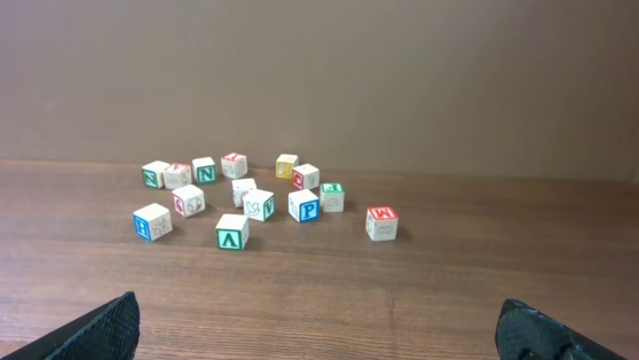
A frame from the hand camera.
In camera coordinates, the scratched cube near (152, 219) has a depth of 16.9 inches.
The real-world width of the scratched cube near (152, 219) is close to 1.7 inches.
